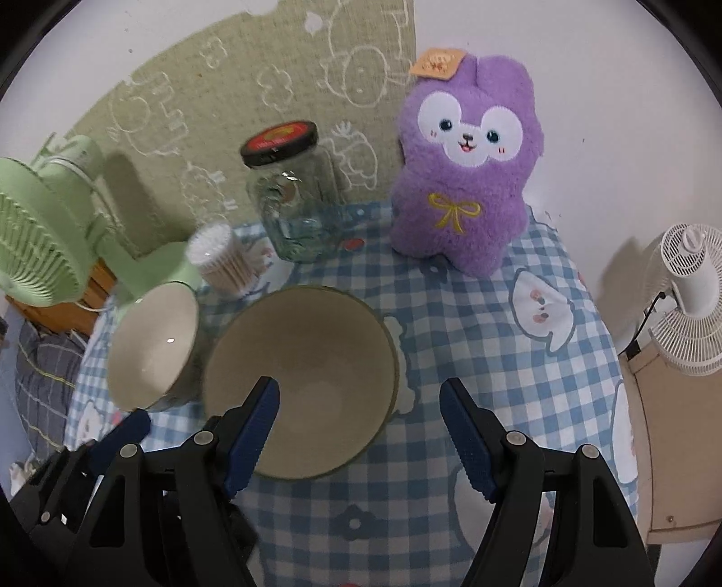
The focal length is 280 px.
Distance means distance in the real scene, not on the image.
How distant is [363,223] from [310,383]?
209mm

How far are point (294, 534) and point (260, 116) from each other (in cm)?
39.5

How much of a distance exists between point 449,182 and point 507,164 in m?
0.054

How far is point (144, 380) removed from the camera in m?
0.209

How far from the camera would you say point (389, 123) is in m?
0.252

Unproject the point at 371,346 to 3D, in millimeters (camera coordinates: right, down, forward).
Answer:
(7, 22, 169)

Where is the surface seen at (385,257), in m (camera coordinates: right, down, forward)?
(0.028, -0.056, 0.291)

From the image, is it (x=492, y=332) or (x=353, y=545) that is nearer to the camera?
(x=353, y=545)

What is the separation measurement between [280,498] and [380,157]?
0.353 meters

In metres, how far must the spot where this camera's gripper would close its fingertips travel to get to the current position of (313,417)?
0.070

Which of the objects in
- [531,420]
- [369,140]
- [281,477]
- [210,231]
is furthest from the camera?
[369,140]

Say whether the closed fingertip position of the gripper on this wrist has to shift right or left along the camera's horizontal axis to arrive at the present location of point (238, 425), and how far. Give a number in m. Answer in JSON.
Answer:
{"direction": "left", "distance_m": 0.040}

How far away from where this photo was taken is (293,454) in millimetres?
144

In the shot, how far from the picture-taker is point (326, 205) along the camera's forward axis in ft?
0.821

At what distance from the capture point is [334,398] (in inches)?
7.20

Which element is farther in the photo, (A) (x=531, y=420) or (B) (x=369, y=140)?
(B) (x=369, y=140)

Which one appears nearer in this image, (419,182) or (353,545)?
(353,545)

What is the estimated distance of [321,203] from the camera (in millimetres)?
243

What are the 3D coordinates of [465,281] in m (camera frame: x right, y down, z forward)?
(0.106, -0.029, 0.261)

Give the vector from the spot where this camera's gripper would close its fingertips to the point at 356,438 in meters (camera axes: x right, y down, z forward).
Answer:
(-0.003, 0.033, 0.011)

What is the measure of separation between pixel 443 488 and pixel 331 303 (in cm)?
15.6

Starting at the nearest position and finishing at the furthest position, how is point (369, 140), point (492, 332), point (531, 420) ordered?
point (531, 420) < point (492, 332) < point (369, 140)

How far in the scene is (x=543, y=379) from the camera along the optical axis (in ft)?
0.635

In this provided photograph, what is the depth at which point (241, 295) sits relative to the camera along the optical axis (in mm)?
290

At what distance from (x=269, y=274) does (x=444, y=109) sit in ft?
0.809

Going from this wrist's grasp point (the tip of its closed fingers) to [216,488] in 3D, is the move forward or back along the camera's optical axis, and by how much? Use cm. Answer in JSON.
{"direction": "back", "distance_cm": 7.4}

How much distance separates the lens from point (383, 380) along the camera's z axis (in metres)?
0.154
